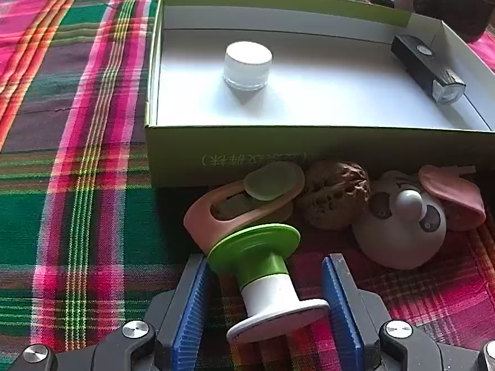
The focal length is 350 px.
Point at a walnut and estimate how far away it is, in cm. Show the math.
Pixel: (335, 193)
Endpoints: (322, 229), (345, 162)
Apparent size = √((345 - 322)² + (229 - 162)²) = 71 px
True size ≈ 2.8 cm
Distance = focal length × true size / apparent size = 350 × 2.8 / 71 = 13.8 cm
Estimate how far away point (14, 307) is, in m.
0.101
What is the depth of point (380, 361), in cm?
7.1
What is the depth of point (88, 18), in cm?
23.3
